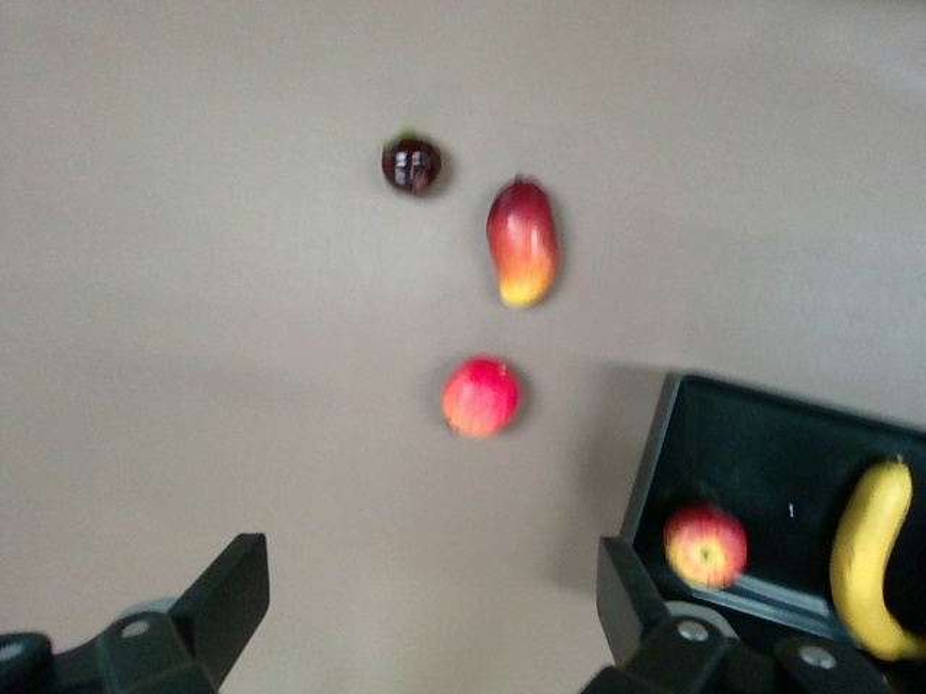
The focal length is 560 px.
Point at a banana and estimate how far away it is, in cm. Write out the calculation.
Pixel: (873, 519)
Edge pixels: (866, 472), (881, 658)
Size in pixels = √((881 - 866)² + (658 - 472)²) = 187 px
Actual size ≈ 17.4 cm
Depth = focal length · actual size / size in pixels = 560 · 17.4 / 187 = 52.1 cm
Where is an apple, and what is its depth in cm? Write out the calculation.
Pixel: (705, 542)
Edge pixels: (687, 582), (722, 511)
Size in pixels = √((722 - 687)² + (582 - 511)²) = 79 px
Actual size ≈ 7.4 cm
Depth = focal length · actual size / size in pixels = 560 · 7.4 / 79 = 52.5 cm
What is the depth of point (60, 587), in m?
0.74
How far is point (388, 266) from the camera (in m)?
0.62
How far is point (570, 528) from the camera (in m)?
0.61
